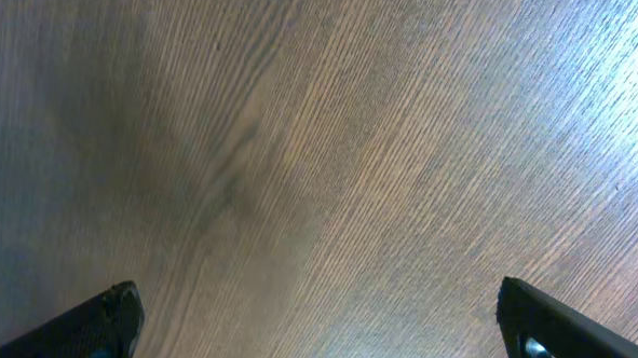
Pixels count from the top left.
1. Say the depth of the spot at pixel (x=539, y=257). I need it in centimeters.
About 20.1 centimeters from the camera.
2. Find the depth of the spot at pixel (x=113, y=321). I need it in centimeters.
The depth is 8.3 centimeters.
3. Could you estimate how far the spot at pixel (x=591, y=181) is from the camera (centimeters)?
Estimated at 18.4 centimeters.
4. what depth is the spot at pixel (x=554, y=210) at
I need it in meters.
Around 0.192 meters.
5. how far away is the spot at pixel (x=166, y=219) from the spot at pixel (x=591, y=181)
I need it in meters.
About 0.257 meters, straight-line.
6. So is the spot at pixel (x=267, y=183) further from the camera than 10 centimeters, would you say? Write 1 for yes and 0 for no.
1
